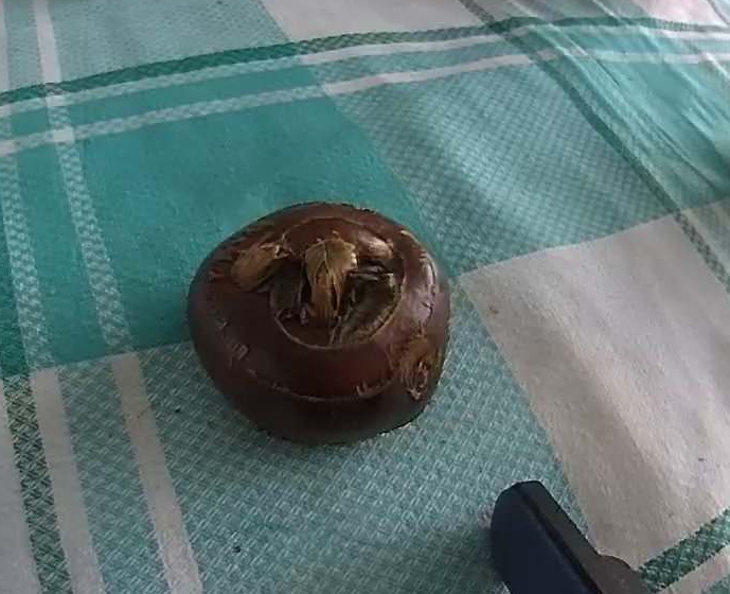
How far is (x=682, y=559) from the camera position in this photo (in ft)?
0.384

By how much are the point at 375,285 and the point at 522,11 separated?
180 mm

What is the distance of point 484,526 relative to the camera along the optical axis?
0.117 metres

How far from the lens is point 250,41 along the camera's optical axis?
0.195 m

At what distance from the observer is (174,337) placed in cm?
12.8

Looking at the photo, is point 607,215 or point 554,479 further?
point 607,215

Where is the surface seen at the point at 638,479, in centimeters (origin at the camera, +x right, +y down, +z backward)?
(5.9, 3.7, -12.7)

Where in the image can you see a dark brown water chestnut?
[320, 325]

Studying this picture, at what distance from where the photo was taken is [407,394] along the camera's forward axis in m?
0.112

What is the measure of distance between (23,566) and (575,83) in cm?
21.3

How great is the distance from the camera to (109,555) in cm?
10.0

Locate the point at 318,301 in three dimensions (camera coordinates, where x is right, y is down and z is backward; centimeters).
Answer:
(-0.8, 0.1, -10.9)

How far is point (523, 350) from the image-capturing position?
141mm

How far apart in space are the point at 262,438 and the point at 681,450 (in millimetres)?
93

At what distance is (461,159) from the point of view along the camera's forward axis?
0.175 metres

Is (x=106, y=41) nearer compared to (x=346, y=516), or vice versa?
(x=346, y=516)

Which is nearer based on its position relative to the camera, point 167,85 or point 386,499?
point 386,499

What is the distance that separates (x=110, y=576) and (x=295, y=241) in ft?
0.220
